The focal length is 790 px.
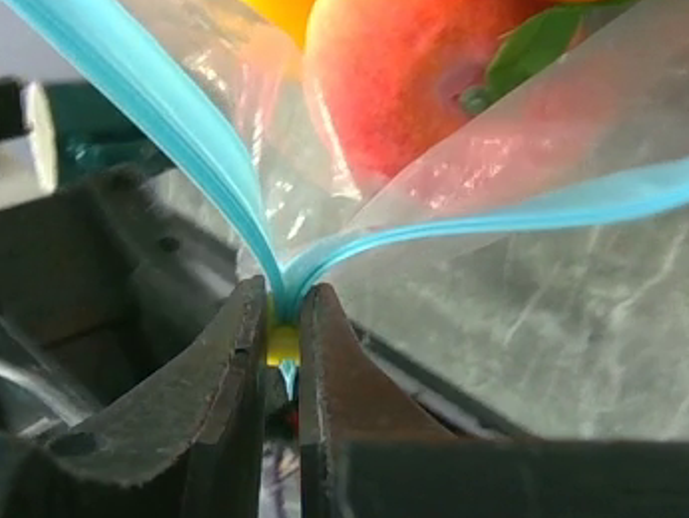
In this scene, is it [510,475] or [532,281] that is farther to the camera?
[532,281]

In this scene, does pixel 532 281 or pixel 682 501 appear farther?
pixel 532 281

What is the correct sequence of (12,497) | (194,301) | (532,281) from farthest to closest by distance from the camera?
1. (532,281)
2. (194,301)
3. (12,497)

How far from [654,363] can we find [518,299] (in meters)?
0.063

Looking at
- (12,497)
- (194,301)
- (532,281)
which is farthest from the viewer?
(532,281)

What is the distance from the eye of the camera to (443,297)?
1.162ft

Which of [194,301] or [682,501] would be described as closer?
[682,501]

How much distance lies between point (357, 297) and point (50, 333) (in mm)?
205

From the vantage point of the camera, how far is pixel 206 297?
23.3 centimetres

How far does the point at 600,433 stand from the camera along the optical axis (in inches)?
11.25

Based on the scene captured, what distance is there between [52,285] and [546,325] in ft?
0.582

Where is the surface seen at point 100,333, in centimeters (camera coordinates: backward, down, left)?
(-24.6, 2.3, 7.7)

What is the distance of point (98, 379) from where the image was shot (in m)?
0.236

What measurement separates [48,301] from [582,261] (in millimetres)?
180

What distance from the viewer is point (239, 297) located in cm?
13.3

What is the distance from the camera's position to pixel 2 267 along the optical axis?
0.248m

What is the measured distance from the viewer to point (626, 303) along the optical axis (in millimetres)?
264

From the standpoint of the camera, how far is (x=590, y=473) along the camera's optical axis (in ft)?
0.113

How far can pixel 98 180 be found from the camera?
27.0cm

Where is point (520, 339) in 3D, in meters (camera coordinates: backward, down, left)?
(-0.313, 0.031, -0.069)

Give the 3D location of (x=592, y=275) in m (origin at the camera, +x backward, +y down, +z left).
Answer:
(-0.274, 0.005, -0.085)

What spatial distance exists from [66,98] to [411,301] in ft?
0.997

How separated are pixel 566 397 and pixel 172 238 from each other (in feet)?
0.510
